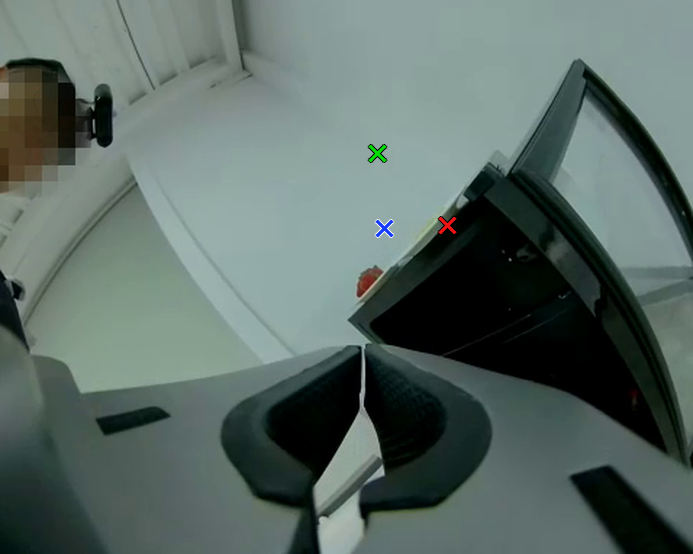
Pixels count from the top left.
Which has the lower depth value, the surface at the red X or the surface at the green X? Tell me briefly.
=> It's the surface at the red X.
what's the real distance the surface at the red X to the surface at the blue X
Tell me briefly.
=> About 695mm, straight-line.
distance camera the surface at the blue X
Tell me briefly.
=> Looks like 913mm.
